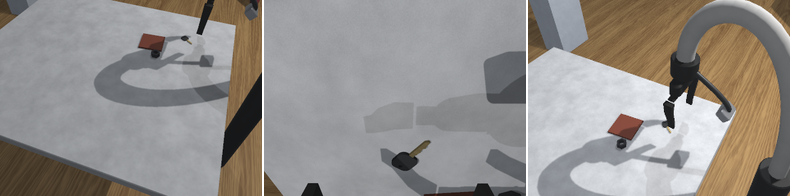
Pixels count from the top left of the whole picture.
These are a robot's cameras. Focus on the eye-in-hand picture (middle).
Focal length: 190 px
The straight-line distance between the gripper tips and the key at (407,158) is seventy-one millimetres.
